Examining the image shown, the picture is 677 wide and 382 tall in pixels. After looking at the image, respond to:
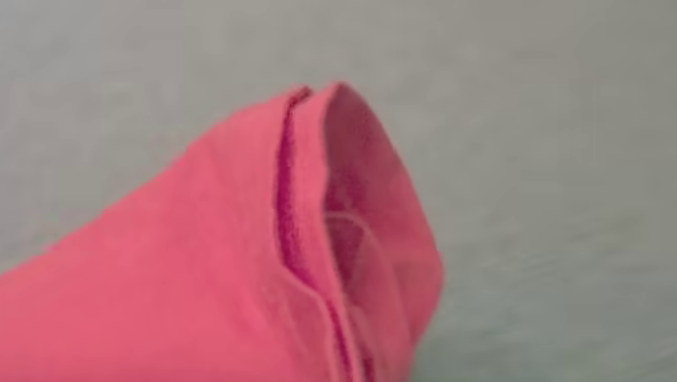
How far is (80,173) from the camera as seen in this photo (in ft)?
0.688

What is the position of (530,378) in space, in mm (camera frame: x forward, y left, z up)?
(149, -46, -44)

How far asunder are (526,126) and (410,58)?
5.1 centimetres

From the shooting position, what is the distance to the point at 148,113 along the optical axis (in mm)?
229

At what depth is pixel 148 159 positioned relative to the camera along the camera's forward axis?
21.2 centimetres

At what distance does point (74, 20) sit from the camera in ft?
0.916

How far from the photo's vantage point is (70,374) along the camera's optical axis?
0.140 m

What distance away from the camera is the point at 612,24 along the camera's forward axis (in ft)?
0.814

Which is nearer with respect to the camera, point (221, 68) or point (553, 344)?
point (553, 344)

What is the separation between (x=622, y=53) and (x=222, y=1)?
0.150 m

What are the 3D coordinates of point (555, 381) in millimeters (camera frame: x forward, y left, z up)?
(148, -52, -45)

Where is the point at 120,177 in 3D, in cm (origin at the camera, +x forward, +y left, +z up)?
(20.7, 6.7, 0.3)

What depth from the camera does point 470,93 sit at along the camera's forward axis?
22.3 cm

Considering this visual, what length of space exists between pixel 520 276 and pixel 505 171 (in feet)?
0.128

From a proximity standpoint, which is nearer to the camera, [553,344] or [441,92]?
[553,344]

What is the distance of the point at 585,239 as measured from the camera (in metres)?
0.177

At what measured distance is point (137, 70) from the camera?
0.248m

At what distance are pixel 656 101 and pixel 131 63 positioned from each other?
7.07 inches

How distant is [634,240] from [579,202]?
0.75 inches

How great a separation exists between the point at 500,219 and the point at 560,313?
34mm
